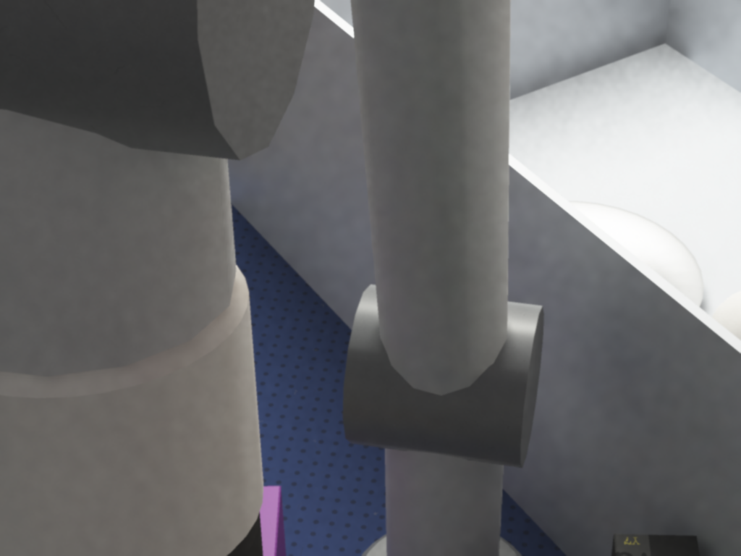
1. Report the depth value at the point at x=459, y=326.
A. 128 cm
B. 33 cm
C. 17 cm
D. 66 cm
D. 66 cm
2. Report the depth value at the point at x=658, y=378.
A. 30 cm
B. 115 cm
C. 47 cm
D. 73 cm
D. 73 cm
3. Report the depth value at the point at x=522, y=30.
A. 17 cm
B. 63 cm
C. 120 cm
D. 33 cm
C. 120 cm
